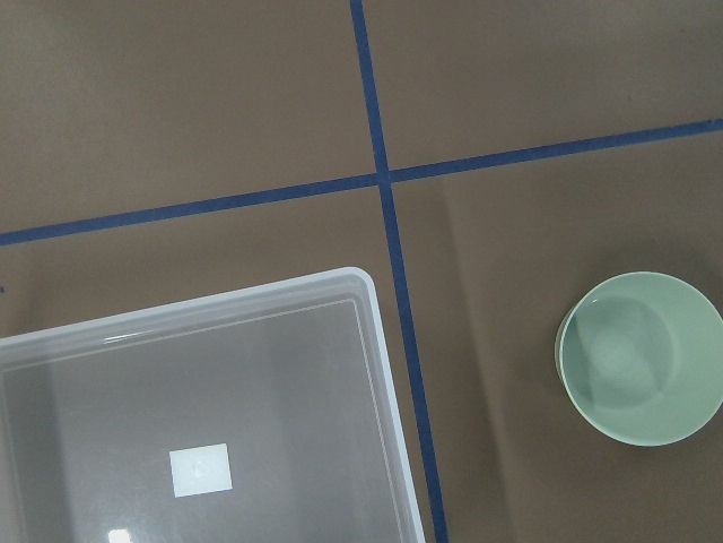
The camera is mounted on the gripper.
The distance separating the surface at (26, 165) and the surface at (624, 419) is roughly 51.2 cm.
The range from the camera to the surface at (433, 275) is 41.5 cm.
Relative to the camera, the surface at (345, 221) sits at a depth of 41.8 cm.
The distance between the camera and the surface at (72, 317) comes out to 41.5 cm.
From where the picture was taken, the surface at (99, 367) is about 41.2 cm away.
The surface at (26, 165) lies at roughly 42.4 cm from the camera.
